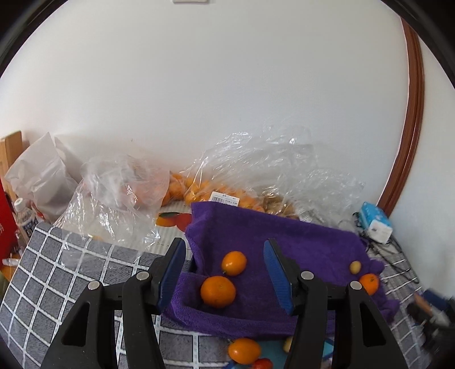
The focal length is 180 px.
<question>Which one is closer to the lens, the smaller orange at <234, 262> or the purple towel, in this image? Format: JSON</question>
<answer>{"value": "smaller orange"}</answer>
<question>Estimate depth: the yellowish fruit at <354, 268>. Give it in inches. Round it. Format: JSON</question>
<answer>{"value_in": 9}</answer>
